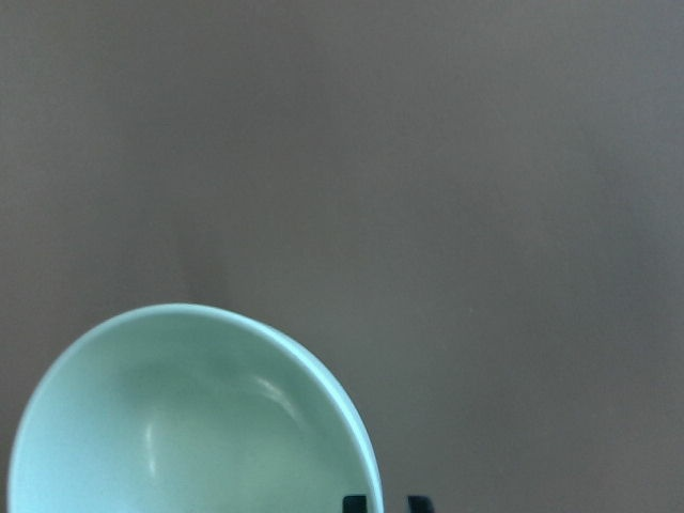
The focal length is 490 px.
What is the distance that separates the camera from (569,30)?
18.5 centimetres

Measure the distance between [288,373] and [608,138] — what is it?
149mm

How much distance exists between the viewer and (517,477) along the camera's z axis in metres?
0.18

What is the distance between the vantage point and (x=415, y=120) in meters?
0.20

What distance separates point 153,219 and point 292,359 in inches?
3.66

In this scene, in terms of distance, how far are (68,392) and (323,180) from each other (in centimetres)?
12.5

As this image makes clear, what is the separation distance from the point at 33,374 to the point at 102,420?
0.08 metres

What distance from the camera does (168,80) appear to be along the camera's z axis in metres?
0.22

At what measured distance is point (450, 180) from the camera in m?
0.19

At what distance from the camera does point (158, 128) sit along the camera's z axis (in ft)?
0.73

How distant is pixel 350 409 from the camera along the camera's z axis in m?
0.20

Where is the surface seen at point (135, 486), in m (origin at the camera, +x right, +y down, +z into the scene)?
(-0.081, 0.091, 0.192)

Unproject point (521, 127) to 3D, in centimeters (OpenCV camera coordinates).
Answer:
(6.8, -4.8, 18.8)

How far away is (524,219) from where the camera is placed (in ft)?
0.61

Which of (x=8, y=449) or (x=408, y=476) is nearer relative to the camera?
(x=408, y=476)

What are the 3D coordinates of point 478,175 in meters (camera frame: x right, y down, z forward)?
(0.052, -0.031, 0.191)

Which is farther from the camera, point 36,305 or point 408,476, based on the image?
point 36,305

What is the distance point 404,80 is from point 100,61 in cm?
14.4

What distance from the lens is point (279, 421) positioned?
7.65 inches

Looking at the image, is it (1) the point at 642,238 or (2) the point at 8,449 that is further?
(2) the point at 8,449
